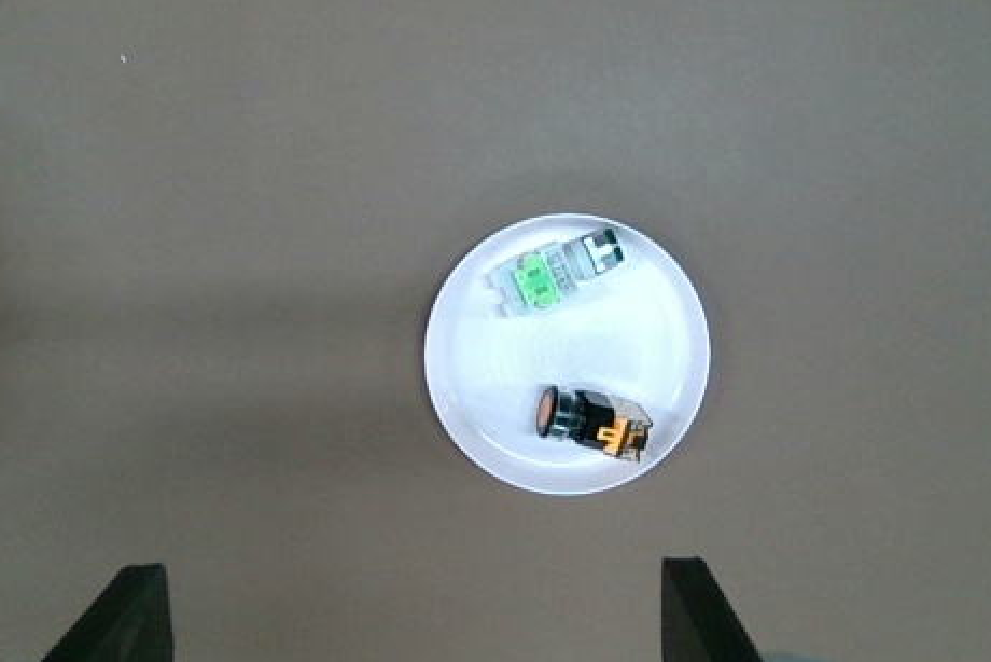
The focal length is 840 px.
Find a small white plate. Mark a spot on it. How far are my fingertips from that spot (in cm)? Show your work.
Where the fingertips would meet: pixel (415, 576), depth ≈ 16.4 cm
Small white plate: pixel (630, 339), depth ≈ 55.2 cm
Ahead = object depth - fingertip depth = 55.2 - 16.4 = 38.8 cm
Right of the fingertips ≈ 11.7 cm
Down from the fingertips ≈ -1.6 cm
Total distance = √(ahead² + right² + down²) = √(38.8² + 11.7² + (-1.6)²) = 40.6 cm
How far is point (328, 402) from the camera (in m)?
0.563
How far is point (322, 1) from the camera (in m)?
0.540
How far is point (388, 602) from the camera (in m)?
0.574
